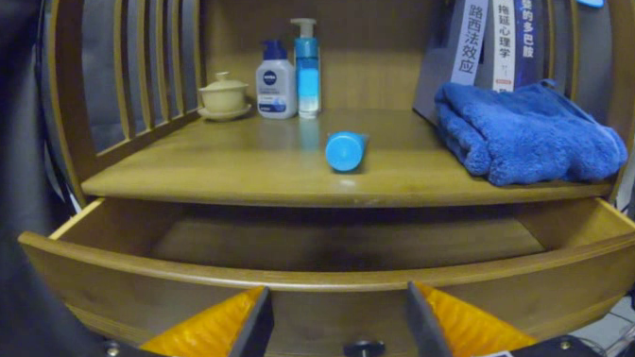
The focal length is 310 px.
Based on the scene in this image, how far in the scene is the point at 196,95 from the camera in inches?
19.46

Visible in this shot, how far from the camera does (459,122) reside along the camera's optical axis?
0.267m

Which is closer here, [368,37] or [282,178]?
[282,178]

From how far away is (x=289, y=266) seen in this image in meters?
0.316

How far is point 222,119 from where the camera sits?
46.0 centimetres

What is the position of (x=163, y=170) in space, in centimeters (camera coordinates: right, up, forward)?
(-15.1, 0.8, 27.7)

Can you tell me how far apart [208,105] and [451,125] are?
35.5 centimetres

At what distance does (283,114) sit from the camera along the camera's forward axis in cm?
46.2

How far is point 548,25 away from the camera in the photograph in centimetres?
27.1

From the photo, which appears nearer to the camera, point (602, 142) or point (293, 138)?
point (602, 142)

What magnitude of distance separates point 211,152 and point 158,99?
17.8cm

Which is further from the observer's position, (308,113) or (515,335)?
(308,113)

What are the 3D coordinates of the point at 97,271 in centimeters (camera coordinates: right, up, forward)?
(-13.7, -6.6, 14.8)

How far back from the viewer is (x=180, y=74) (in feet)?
1.397

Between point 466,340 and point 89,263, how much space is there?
202 millimetres

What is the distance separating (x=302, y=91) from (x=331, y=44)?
12.4 centimetres

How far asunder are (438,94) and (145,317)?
38.6 cm

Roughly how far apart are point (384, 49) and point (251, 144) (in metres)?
0.322

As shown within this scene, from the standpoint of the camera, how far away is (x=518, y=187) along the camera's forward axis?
21.8 cm

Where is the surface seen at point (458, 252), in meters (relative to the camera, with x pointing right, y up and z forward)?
(0.159, -0.098, 0.317)

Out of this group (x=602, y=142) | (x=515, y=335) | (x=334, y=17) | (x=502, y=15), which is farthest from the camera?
(x=334, y=17)

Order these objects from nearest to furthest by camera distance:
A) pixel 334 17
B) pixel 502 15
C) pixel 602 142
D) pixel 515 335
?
pixel 515 335 < pixel 602 142 < pixel 502 15 < pixel 334 17

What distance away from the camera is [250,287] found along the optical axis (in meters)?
0.140
